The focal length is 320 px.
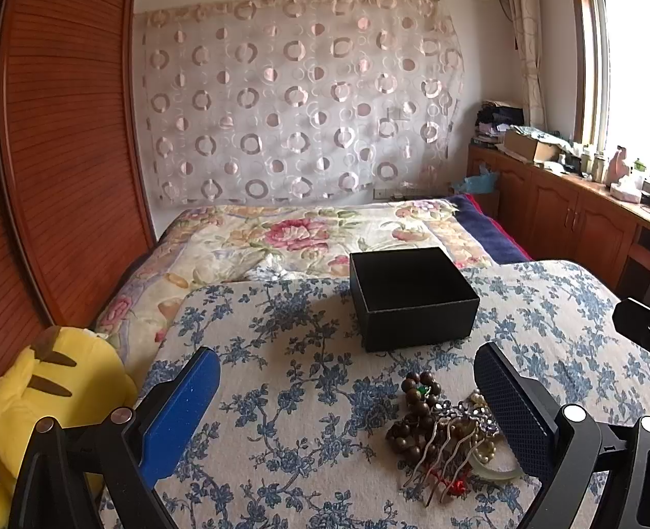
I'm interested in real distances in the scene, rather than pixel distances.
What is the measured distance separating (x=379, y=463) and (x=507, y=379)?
0.191 meters

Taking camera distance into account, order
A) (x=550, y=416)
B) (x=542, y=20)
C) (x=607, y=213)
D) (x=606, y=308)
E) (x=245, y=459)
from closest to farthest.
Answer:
(x=550, y=416) < (x=245, y=459) < (x=606, y=308) < (x=607, y=213) < (x=542, y=20)

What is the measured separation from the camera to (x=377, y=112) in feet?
6.502

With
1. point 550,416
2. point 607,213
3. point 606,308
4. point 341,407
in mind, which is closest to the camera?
point 550,416

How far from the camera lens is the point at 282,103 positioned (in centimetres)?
190.3

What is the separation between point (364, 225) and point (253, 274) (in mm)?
589

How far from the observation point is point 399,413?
264 mm

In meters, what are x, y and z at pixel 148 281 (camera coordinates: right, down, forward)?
(-0.541, 0.053, 0.859)

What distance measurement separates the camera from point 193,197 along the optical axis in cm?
214.5

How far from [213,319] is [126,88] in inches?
45.67

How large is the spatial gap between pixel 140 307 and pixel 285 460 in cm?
70.8

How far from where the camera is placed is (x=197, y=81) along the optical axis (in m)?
1.751

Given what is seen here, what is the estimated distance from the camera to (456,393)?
0.273 metres

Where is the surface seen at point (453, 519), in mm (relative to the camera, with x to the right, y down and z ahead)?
(91, 193, 165)

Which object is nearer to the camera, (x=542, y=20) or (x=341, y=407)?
(x=341, y=407)

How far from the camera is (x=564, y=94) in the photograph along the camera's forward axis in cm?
141.2

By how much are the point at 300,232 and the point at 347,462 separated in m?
1.137

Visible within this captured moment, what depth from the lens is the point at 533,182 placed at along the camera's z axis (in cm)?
148.5

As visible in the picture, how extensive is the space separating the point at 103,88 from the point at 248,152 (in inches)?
50.57

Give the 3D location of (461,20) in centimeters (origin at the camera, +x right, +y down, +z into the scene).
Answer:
(96.6, -179.0, 163.9)

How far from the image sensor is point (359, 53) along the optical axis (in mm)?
1767

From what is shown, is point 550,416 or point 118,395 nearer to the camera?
point 550,416

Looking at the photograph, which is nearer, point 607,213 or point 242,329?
point 242,329
